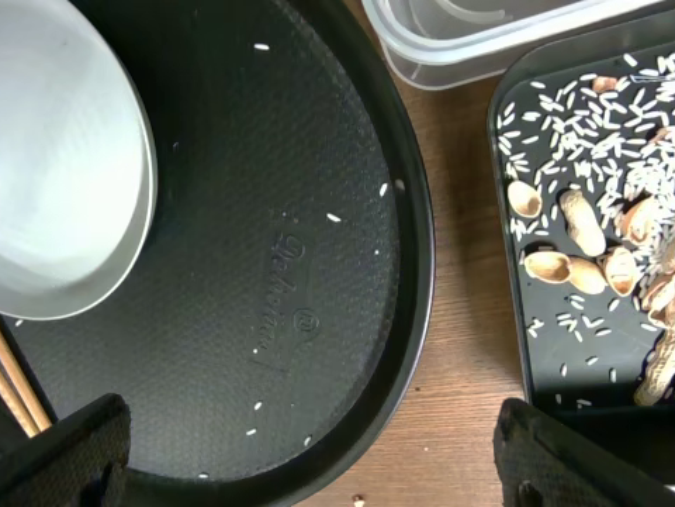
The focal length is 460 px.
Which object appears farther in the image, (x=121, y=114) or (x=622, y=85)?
(x=121, y=114)

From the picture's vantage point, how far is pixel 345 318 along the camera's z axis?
245 millimetres

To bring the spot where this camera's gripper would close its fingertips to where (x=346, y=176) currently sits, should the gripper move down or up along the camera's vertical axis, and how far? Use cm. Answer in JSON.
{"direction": "up", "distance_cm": 7.2}

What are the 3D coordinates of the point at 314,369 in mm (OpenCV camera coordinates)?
(-14, 65, 257)

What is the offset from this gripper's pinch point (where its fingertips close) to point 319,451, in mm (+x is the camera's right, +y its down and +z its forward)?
(-5, 81, 171)

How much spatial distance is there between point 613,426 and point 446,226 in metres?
0.128

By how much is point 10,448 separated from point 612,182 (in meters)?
0.397

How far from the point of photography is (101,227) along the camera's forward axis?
0.255 m

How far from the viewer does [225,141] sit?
229mm

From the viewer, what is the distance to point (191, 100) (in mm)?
226

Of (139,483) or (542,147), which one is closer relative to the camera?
(542,147)

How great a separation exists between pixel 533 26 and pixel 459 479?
0.773 ft

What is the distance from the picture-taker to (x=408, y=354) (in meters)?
0.228

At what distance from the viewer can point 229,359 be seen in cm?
26.6

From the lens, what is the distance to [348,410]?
0.260m

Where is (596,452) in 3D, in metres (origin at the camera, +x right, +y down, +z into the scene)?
(0.039, 0.030, 0.071)

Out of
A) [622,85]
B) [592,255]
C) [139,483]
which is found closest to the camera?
[622,85]

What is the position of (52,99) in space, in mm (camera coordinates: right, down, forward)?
(-156, -84, 238)

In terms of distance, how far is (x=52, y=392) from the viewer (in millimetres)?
299

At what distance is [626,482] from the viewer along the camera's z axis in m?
0.063

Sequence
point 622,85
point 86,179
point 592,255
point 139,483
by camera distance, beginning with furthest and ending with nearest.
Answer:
point 139,483 → point 86,179 → point 592,255 → point 622,85

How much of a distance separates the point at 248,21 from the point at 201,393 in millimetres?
210

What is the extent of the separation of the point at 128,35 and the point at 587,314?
263mm

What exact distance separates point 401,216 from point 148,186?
131mm

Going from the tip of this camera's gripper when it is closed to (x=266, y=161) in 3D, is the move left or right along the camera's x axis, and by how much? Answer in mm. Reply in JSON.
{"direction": "left", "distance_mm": 30}

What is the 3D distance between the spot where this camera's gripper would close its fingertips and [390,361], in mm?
152

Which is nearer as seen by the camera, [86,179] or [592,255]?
[592,255]
